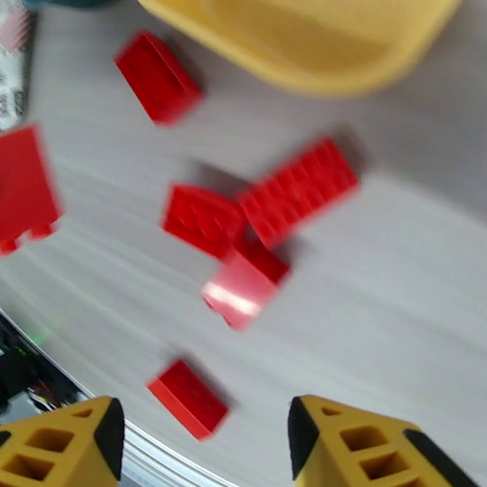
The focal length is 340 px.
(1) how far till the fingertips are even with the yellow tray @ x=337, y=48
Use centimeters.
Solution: 13.0 cm
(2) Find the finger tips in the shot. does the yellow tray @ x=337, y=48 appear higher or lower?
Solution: higher
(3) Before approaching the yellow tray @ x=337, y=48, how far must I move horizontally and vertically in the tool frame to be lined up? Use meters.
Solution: 0.069 m to the right, 0.114 m up
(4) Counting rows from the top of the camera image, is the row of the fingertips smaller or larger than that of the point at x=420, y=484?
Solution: smaller
